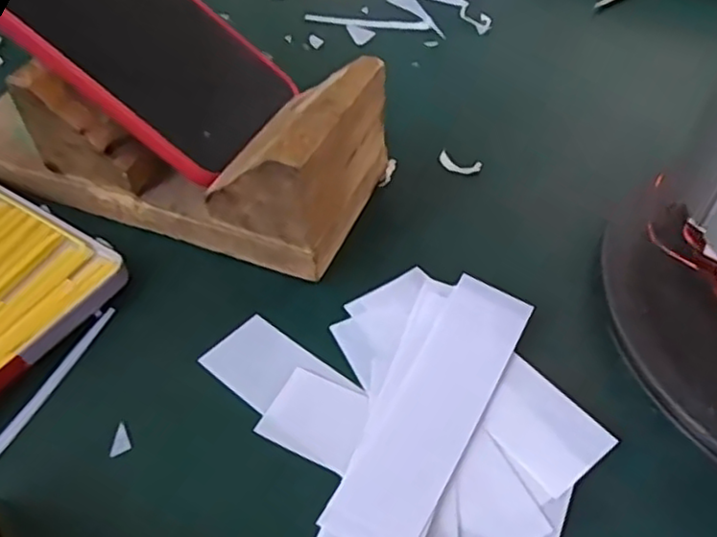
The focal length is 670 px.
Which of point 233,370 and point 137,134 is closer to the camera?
point 233,370

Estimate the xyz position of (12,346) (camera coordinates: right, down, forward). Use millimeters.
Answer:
(-137, 31, 272)

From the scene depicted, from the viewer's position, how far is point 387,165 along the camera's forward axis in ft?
1.104

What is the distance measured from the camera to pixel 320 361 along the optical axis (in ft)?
0.886

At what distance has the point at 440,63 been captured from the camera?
0.401 meters

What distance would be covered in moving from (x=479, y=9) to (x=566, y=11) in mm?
58

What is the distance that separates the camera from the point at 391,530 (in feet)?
0.723

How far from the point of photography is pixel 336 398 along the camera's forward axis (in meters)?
0.258

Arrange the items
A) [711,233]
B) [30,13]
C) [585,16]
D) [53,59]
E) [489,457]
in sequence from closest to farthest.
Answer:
[489,457] → [53,59] → [711,233] → [30,13] → [585,16]

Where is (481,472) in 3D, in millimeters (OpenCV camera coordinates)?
(44, 73, 240)

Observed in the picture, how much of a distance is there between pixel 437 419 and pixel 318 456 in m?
0.047

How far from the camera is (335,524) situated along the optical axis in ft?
0.729

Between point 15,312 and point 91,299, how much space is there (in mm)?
32

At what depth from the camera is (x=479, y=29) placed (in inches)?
16.72

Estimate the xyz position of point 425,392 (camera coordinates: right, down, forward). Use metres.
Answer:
(0.026, 0.048, 0.259)

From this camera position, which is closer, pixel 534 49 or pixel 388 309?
pixel 388 309

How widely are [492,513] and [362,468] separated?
0.047m

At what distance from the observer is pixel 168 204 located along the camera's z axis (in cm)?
30.2

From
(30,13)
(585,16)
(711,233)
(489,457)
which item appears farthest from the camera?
(585,16)

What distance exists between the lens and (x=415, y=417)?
253 millimetres

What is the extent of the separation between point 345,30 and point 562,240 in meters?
0.201

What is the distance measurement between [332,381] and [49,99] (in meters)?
0.168

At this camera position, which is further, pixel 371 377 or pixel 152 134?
pixel 152 134
